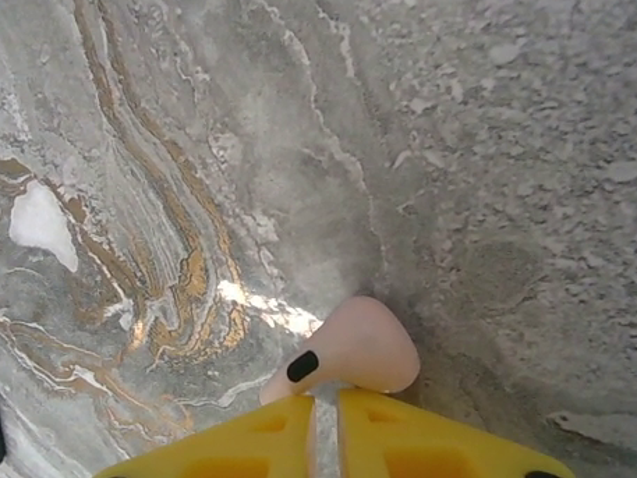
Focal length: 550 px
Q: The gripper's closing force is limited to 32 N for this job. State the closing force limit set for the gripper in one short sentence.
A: The closing force limit is 32 N.
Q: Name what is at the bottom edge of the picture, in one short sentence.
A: It is a pair of yellow gripper fingers.
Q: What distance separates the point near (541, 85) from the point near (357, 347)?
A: I get 4.8 centimetres.
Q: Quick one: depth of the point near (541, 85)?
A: 7.3 centimetres, roughly.
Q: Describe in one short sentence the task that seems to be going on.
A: The gripper seems to be picking up or putting down a small pale pink object.
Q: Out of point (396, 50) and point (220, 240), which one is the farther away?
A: That would be point (220, 240).
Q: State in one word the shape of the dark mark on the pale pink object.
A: Oval
